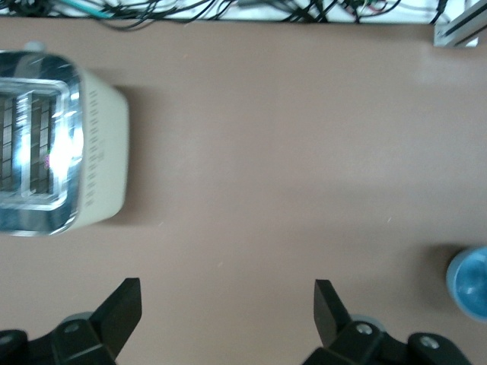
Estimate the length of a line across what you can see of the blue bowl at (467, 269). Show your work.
Real span: about 11.2 cm
Edge pixels: (466, 250), (466, 314)
Span in pixels = 314 - 250 = 64 px
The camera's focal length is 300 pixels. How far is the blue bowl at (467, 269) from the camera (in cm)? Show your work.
Distance from the camera = focal length * real span / span in pixels = 300 * 11.2 / 64 = 52.5 cm
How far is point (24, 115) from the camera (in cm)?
40.8
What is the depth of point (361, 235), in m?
0.58
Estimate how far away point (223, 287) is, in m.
0.58
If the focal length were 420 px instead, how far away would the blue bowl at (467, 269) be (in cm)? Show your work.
Distance from the camera = focal length * real span / span in pixels = 420 * 11.2 / 64 = 73.5 cm
